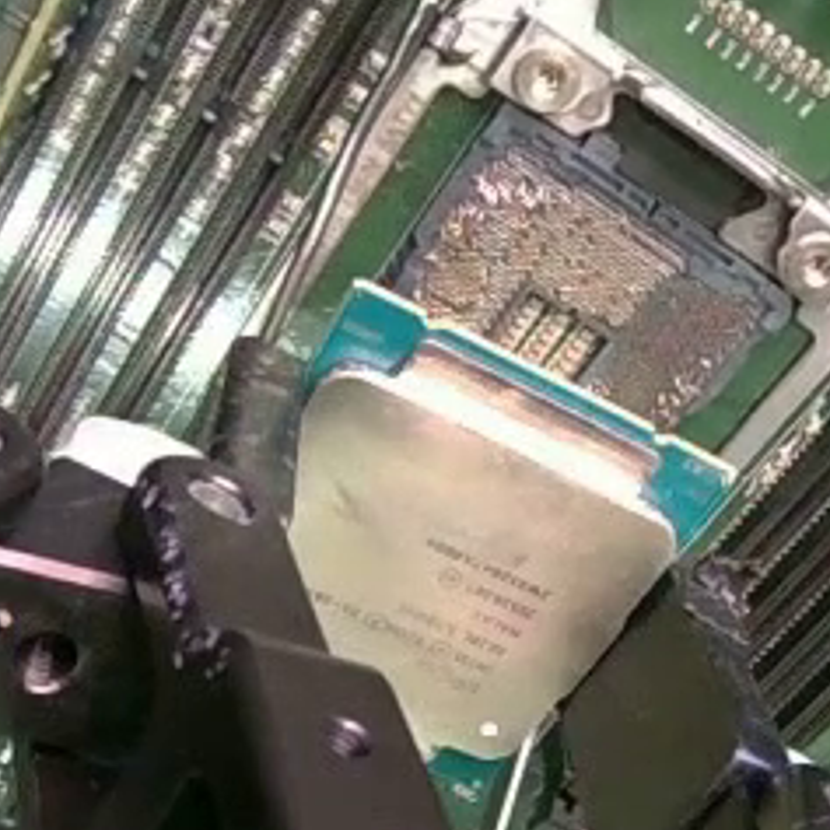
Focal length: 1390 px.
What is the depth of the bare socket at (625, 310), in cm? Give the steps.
Actual size ≈ 5.0 cm
Opposite edges: (442, 190), (729, 378)
Apparent size = √((729 − 442)² + (378 − 190)²) = 343 px
Distance = focal length × actual size / apparent size = 1390 × 5.0 / 343 = 20.3 cm
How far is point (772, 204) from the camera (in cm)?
19.0
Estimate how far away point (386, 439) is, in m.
0.144
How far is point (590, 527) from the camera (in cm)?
14.7
